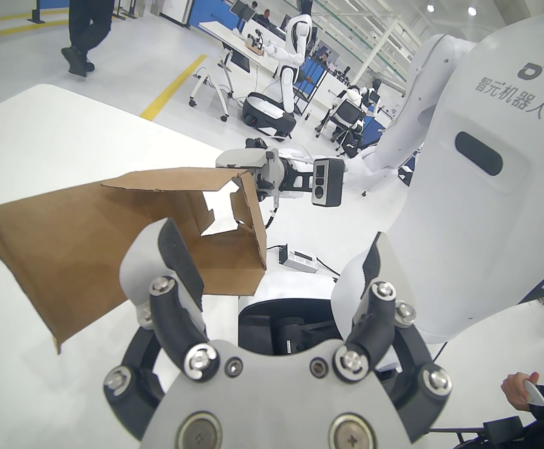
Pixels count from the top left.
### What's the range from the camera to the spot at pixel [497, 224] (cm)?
roughly 18.6 cm

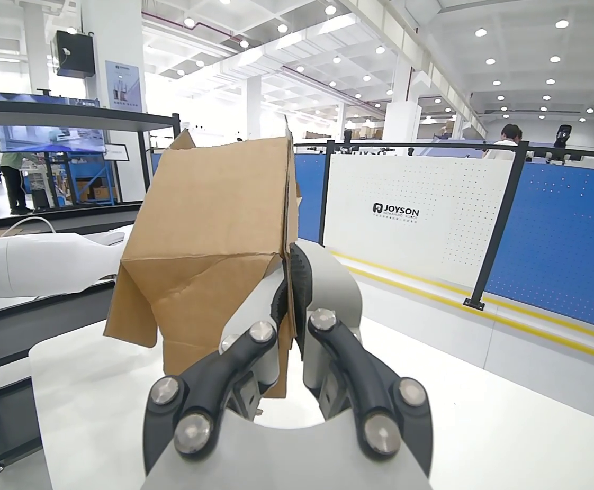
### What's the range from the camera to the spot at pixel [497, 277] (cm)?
roughly 159.0 cm

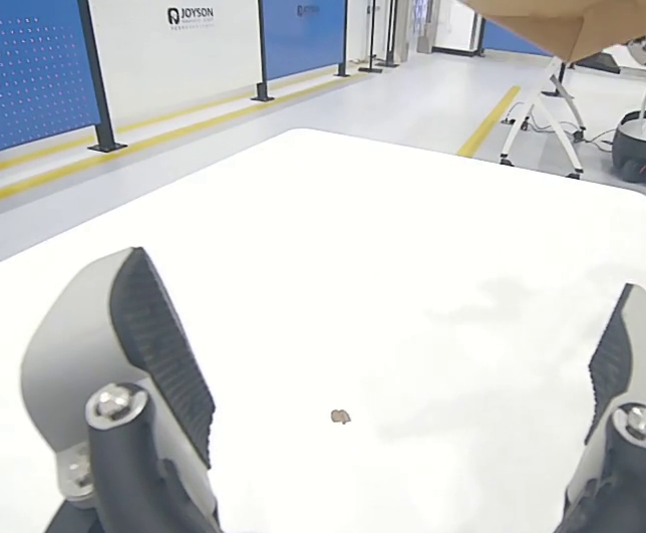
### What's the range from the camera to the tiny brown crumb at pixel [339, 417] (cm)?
roughly 30.5 cm

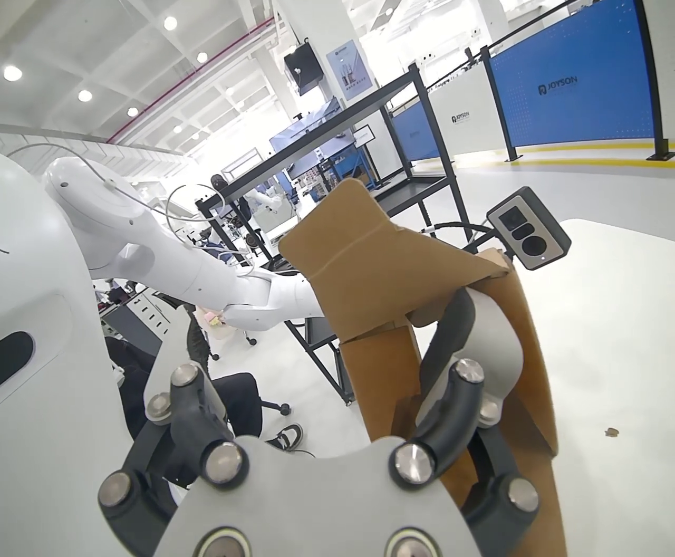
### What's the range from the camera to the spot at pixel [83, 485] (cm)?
roughly 17.0 cm

